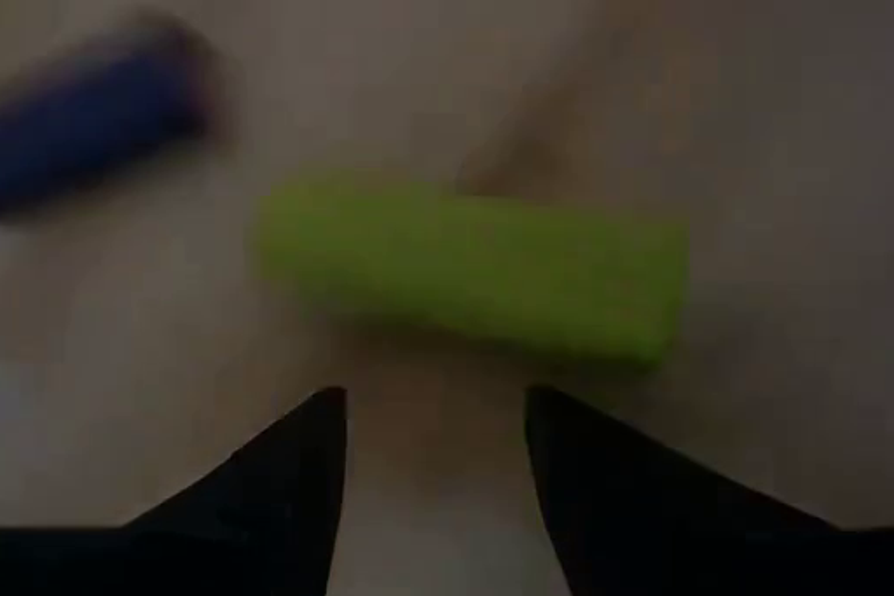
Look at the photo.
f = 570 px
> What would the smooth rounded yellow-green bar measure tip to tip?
7.8 centimetres
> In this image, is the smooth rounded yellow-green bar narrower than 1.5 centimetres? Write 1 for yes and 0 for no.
0
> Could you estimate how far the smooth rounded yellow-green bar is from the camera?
10.0 centimetres
